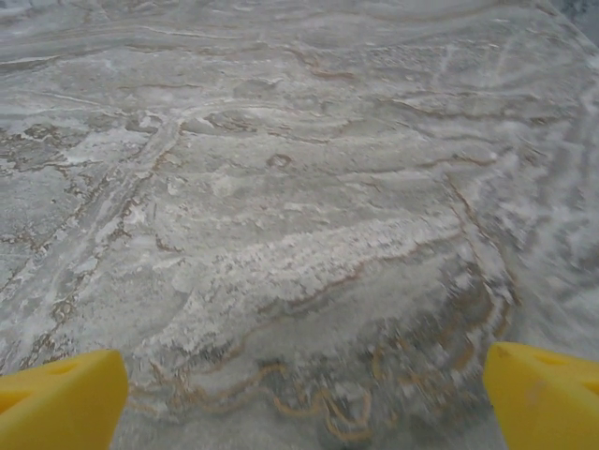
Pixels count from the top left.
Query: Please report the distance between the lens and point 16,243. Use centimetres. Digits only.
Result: 20
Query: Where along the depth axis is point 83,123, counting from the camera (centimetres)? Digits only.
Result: 25
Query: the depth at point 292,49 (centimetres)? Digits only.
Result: 29
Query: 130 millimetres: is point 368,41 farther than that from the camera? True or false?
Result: true
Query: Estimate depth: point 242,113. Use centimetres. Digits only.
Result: 25
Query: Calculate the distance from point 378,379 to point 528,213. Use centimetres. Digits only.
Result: 12
